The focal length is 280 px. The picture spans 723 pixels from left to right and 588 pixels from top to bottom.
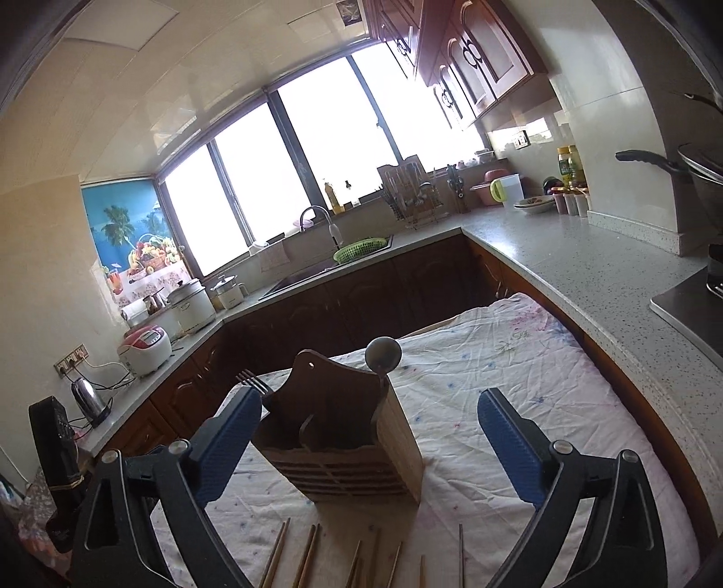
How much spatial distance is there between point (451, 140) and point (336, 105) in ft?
2.832

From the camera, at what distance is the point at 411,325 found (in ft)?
4.642

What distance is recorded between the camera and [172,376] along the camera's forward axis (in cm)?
107.5

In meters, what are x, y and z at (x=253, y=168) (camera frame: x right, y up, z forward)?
(-0.903, 1.122, 1.873)

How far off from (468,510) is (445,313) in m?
1.199

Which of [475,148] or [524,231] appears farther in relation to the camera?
[475,148]

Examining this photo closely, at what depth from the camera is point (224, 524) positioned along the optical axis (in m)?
0.280

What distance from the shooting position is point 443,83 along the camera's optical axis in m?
1.110

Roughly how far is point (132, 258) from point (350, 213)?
1.729 meters

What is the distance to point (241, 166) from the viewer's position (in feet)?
6.137

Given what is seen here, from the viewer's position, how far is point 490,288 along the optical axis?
1.008 meters

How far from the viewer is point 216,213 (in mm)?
2031

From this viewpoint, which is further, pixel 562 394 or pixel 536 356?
pixel 536 356

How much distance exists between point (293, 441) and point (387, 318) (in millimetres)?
1158

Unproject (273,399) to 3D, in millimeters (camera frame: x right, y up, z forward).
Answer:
(-108, -103, 297)

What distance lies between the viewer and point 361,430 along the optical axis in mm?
265

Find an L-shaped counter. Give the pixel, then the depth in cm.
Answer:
(565, 263), 47.3 cm

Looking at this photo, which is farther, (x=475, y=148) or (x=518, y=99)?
(x=475, y=148)
